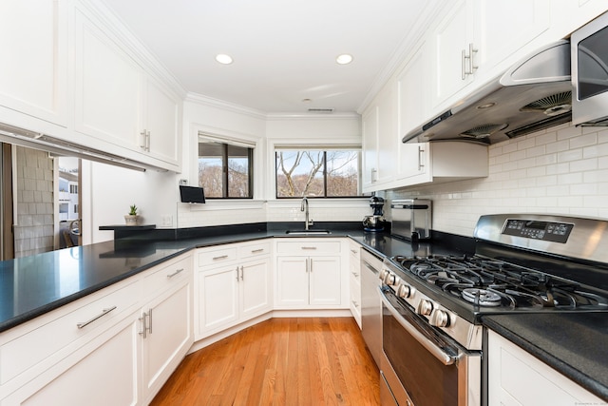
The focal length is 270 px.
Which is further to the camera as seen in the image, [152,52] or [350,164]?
[350,164]

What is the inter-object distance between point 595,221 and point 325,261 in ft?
6.95

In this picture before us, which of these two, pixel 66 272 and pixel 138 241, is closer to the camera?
pixel 66 272

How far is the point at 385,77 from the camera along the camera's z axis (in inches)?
94.6

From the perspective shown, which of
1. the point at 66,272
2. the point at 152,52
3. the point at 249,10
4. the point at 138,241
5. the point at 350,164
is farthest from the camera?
the point at 350,164

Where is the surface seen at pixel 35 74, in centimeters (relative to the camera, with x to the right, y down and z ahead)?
(-117, -56, 117)

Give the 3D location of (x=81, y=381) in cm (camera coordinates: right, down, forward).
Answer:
(-88, 71, 106)

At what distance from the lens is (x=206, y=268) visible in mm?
2328

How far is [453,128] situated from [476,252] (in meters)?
0.76

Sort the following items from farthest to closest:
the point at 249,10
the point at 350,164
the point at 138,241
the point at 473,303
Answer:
the point at 350,164, the point at 138,241, the point at 249,10, the point at 473,303

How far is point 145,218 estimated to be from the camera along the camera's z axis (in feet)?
8.85

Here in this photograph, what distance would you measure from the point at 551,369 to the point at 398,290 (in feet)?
2.29

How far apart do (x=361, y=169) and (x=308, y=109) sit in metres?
1.02

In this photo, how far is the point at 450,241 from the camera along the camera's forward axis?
2039 mm

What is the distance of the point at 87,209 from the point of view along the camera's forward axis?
2.63 metres

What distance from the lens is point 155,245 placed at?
89.4 inches

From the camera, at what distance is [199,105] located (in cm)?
290

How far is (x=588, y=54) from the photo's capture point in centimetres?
77

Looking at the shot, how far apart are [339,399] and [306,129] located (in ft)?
9.31

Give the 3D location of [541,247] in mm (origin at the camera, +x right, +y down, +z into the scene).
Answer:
(1067, 201, 1209)

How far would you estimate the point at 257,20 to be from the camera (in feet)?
5.65

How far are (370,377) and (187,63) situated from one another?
9.24 feet

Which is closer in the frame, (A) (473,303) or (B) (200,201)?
(A) (473,303)
